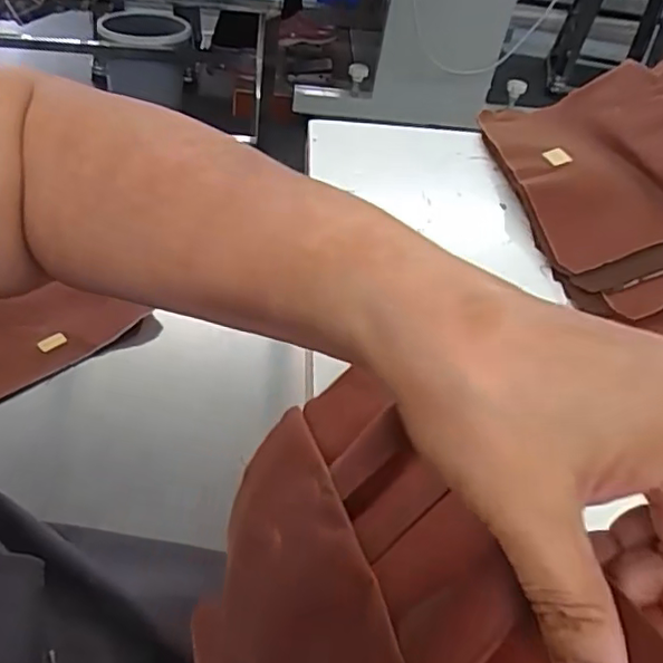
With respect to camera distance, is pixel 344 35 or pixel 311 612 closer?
pixel 311 612

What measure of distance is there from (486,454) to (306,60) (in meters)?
2.264

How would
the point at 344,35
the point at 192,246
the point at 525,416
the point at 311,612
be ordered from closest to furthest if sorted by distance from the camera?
the point at 525,416
the point at 192,246
the point at 311,612
the point at 344,35

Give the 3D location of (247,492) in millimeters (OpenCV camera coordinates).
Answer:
(-47, 87, 362)

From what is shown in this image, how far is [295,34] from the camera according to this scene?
2.244 metres

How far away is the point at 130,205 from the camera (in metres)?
0.239

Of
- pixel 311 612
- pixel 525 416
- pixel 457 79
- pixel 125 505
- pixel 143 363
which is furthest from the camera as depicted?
pixel 457 79

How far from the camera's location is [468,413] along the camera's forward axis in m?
0.170

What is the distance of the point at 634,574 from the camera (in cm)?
19.4

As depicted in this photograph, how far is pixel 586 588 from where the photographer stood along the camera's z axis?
178 mm

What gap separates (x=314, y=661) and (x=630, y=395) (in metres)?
0.152

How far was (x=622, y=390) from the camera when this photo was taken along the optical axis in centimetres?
16.7

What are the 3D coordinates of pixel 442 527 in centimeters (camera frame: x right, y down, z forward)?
(4.0, 7.1, 24.9)

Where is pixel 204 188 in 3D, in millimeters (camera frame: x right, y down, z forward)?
(-46, -52, 226)

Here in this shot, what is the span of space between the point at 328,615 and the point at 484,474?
11.4 cm

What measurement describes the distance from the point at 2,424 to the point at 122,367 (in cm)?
13.1

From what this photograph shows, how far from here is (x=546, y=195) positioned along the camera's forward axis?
522mm

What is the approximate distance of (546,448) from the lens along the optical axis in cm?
16.8

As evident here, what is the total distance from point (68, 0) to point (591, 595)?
1.307 m

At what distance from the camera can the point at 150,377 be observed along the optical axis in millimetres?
709

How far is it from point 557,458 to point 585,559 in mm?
30

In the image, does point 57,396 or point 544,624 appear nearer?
point 544,624

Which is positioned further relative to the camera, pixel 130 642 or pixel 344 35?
pixel 344 35
